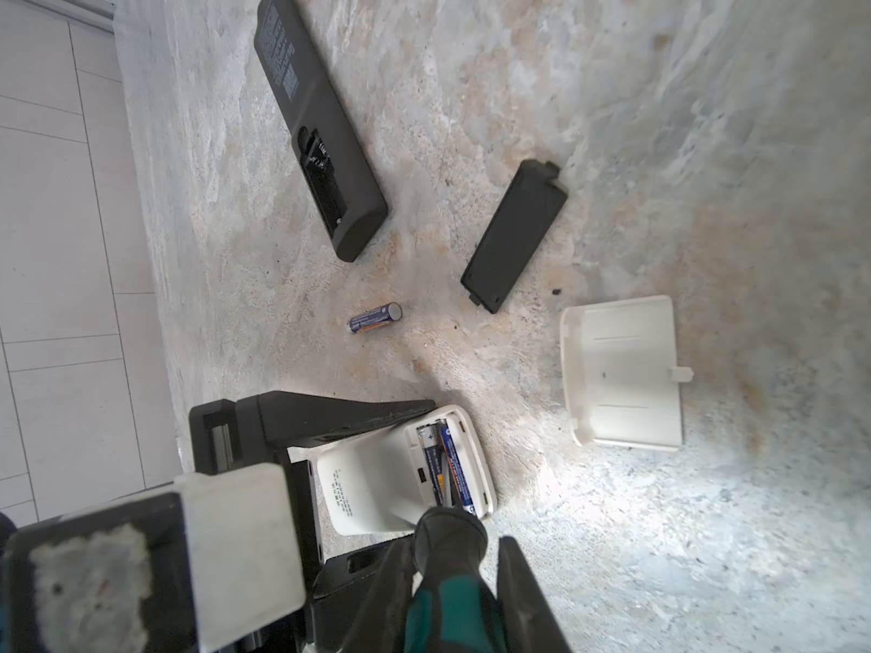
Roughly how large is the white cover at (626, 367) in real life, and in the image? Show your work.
Physical size ≈ 5.0 cm
Edge pixels: (619, 300), (635, 447)
Apparent size = √((635 - 619)² + (447 - 300)²) = 148 px
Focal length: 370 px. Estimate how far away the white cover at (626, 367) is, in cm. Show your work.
Distance from the camera = focal length × physical size / apparent size = 370 × 5.0 / 148 = 12.5 cm
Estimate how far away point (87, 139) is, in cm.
56.0
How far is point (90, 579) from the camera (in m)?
0.064
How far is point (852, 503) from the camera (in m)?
0.098
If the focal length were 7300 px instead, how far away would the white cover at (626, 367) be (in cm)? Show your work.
Distance from the camera = focal length × physical size / apparent size = 7300 × 5.0 / 148 = 246.6 cm
